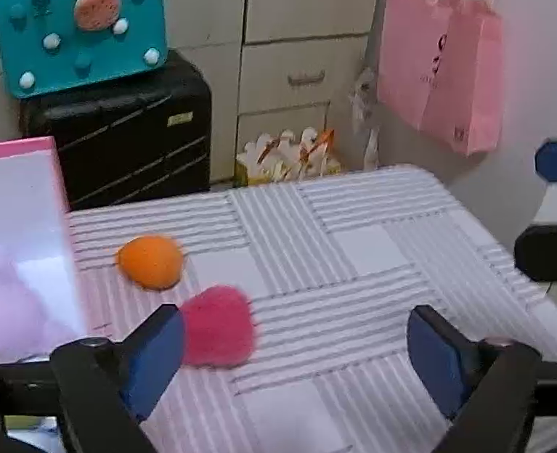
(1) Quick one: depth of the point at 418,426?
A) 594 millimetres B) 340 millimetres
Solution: B) 340 millimetres
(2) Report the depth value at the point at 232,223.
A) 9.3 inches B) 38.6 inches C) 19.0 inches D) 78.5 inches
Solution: C) 19.0 inches
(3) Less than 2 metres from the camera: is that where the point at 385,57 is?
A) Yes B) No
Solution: A) Yes
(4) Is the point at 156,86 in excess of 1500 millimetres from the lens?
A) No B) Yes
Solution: A) No
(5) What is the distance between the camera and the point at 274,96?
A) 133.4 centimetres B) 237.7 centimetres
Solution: A) 133.4 centimetres
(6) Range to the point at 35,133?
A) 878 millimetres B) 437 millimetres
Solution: A) 878 millimetres
